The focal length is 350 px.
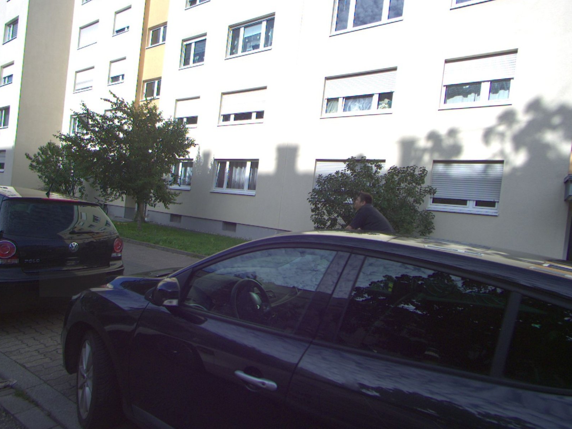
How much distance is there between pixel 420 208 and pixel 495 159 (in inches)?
84.5

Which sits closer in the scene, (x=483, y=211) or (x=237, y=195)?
(x=483, y=211)

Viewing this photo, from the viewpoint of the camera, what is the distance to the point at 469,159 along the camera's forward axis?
32.0 feet

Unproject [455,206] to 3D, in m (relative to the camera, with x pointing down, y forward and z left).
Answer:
(-0.22, 10.03, -4.71)

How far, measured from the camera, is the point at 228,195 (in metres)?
14.5

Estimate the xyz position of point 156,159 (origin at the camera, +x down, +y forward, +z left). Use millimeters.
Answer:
(-1793, 11857, 4410)

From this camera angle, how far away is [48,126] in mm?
22645

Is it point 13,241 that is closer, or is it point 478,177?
point 13,241

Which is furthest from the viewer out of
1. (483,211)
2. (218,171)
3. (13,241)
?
(218,171)

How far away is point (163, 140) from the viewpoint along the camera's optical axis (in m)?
11.9

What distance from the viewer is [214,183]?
15.2 meters

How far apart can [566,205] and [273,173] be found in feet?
28.2

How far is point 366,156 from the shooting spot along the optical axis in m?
11.3

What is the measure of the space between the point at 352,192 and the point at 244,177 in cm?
699

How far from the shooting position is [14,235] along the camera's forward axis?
3.37m

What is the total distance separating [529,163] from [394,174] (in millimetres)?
3213

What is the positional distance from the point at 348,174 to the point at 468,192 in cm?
329

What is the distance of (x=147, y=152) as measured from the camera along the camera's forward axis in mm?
12187

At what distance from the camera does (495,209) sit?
950cm

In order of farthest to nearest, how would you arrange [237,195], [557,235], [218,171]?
[218,171] → [237,195] → [557,235]

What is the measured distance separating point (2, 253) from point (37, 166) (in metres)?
18.6

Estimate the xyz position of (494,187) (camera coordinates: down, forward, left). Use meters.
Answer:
(-0.66, 9.50, -5.46)

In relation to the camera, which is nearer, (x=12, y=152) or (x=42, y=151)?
(x=42, y=151)
